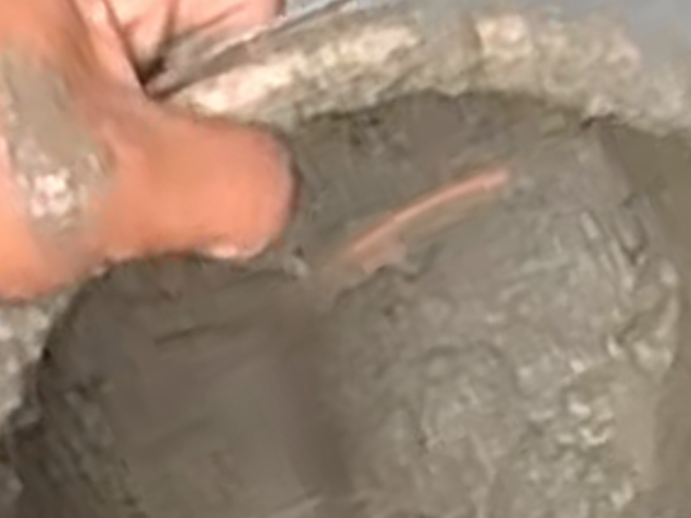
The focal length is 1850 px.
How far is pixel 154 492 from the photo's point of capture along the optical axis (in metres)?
0.570

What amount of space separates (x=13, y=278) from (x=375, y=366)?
0.828 feet

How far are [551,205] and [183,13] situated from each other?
9.71 inches

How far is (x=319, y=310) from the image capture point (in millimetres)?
558

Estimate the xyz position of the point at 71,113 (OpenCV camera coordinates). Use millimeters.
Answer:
(-46, -24, 321)

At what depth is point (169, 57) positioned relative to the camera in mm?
344

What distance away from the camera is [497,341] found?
577 mm

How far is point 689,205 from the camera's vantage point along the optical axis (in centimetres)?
49.4

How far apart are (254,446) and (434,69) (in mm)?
247

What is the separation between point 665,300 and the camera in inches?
22.28

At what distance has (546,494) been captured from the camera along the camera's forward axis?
1.872ft

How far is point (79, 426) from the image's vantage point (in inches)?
22.16

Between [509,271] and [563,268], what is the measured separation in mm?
17

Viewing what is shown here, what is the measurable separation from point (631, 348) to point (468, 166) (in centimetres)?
7.7

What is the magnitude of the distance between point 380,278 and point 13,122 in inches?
10.62

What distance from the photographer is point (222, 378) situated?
56.0cm

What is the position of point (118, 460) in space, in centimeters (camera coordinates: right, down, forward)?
(-6.8, 6.1, 56.6)

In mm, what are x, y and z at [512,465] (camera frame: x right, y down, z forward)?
(52, 65, 576)
